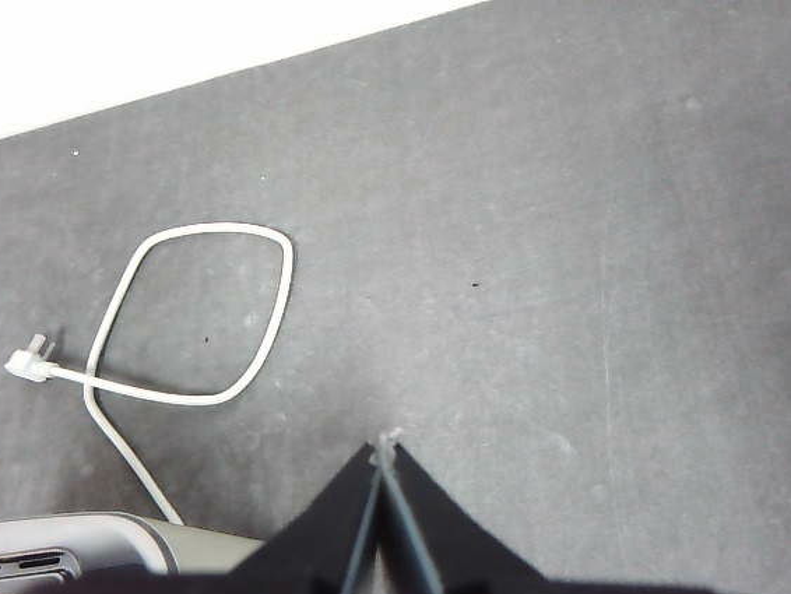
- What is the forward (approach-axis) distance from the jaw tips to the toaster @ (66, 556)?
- Close to 10.8 centimeters.
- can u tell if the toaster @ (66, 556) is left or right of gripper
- Hmm, left.
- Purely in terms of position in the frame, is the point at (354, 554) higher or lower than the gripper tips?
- The point at (354, 554) is lower in the frame.
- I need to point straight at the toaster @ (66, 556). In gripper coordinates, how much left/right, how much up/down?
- It's 14.2 centimeters left and 11.9 centimeters down in the gripper's frame.
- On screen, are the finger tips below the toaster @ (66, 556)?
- No.
